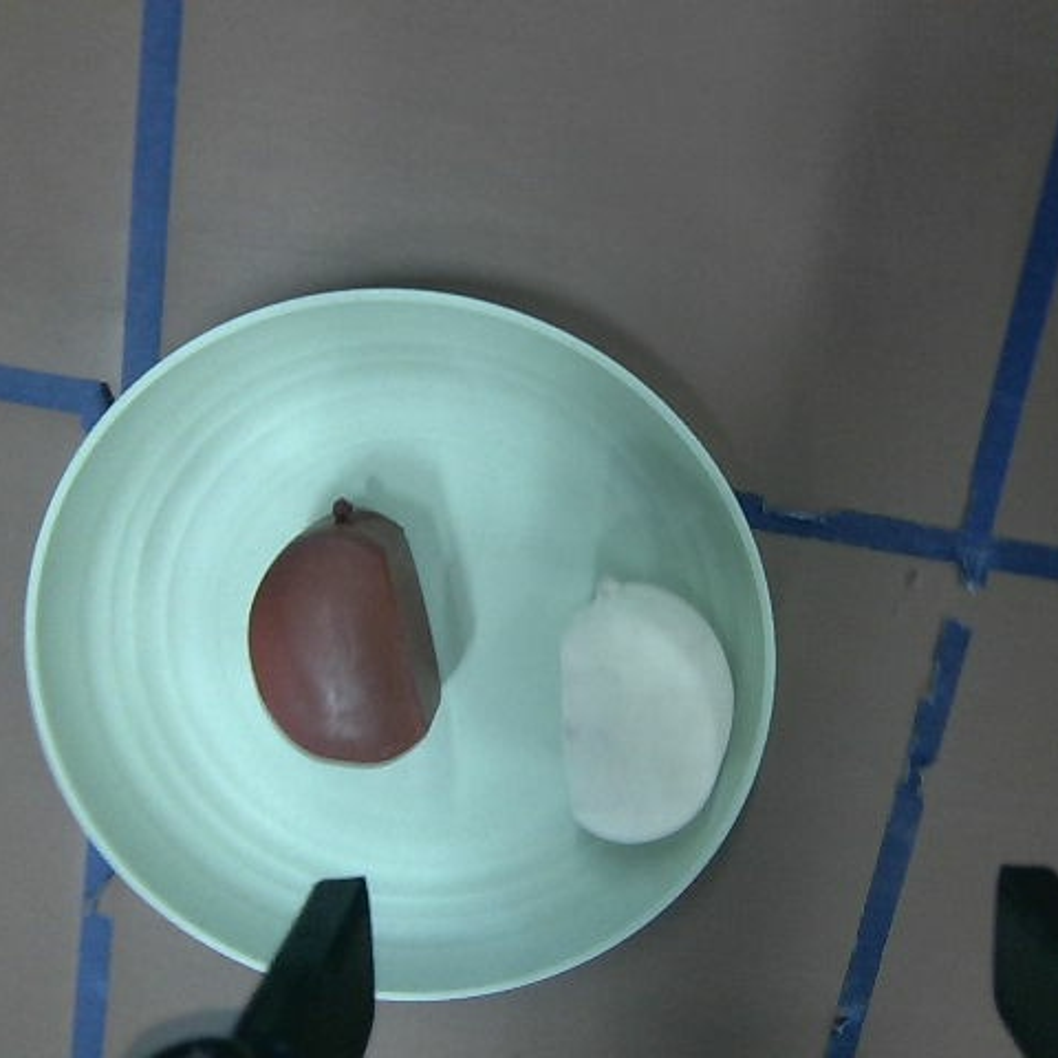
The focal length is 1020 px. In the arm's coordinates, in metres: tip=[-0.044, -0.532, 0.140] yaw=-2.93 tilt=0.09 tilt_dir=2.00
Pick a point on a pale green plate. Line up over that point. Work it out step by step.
Pale green plate: pixel (534, 472)
Going straight down, the gripper lands at: (640, 681)
Gap right in the image ≈ -0.026 m
Gap up in the image ≈ 0.049 m
Image right, in the arm's axes = (cos(yaw), sin(yaw)) = (cos(-2.93), sin(-2.93)) = (-0.978, -0.210)
Image up, in the arm's axes = (-sin(yaw), cos(yaw)) = (0.210, -0.978)
Move = gap right × image right + gap up × image up = -0.026 × (-0.978, -0.210) + 0.049 × (0.210, -0.978) = (0.036, -0.042) m
Goal = tip + move = (-0.044, -0.532) + (0.036, -0.042) = (-0.008, -0.574) m
Length of the move = √(0.036² + (-0.042)²) = 0.055 m
Lined up already (within 0.02 m)? 0.055 ≥ 0.02, so no
